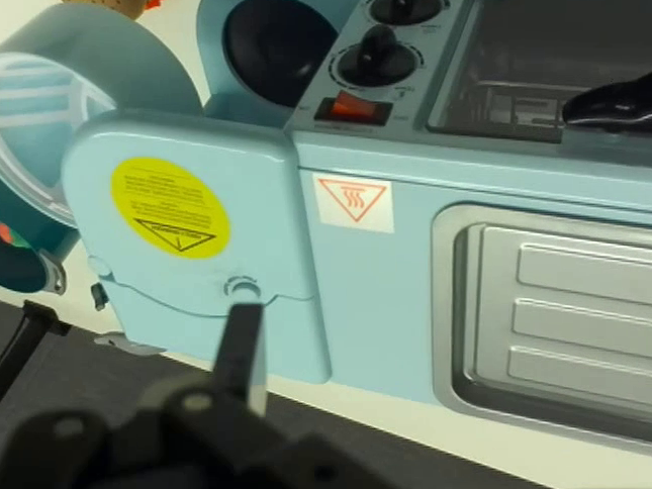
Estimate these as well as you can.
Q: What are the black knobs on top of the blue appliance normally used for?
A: They are turned to adjust the appliance's settings.
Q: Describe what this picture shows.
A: It shows a light blue kitchen appliance with black knobs, a red switch, warning stickers and a silver tray panel, seen from above a robot's gripper.
Q: Give me the direct distance from the red button at (352, 107) to the spot at pixel (576, 191).
A: 3.7 in
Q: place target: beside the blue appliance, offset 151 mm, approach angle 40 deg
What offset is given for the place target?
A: 151 mm
